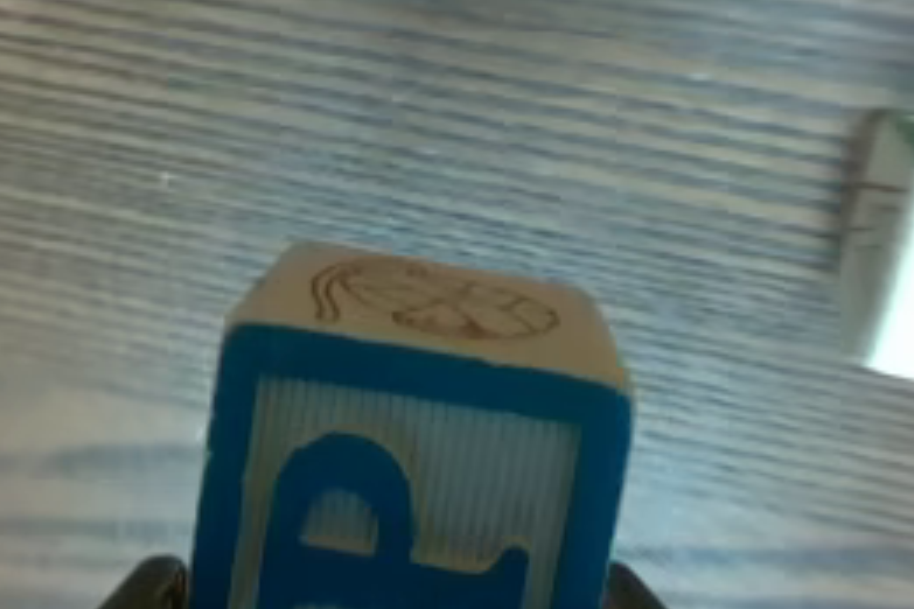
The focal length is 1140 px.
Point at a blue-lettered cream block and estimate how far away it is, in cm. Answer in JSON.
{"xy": [418, 439], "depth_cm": 7.9}
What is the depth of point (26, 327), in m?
0.213
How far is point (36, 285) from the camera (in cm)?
20.9
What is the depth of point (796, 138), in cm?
17.7
